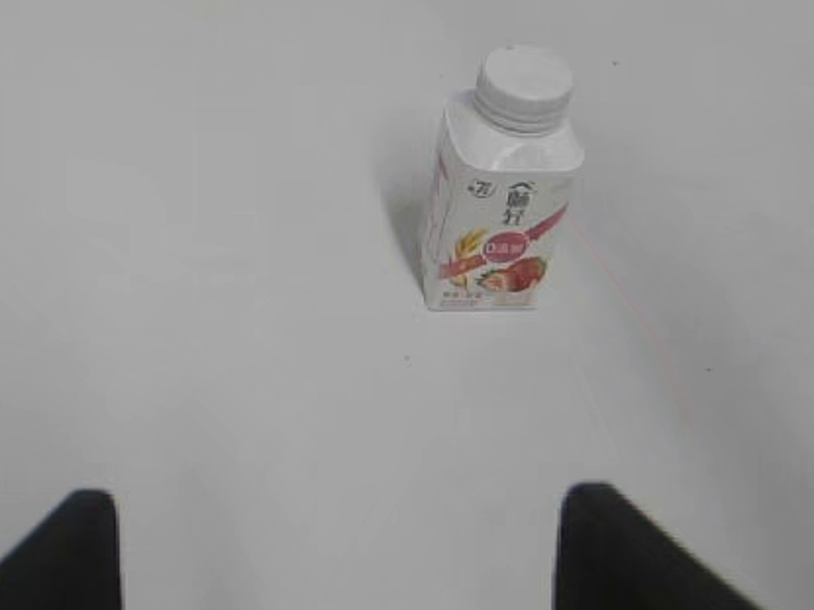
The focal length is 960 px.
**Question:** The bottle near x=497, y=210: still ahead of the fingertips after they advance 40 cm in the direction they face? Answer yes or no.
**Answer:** No

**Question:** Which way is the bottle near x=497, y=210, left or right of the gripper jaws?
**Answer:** Right

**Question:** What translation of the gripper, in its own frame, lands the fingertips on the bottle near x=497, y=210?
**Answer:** 7.0 cm right / 4.3 cm down / 28.3 cm forward

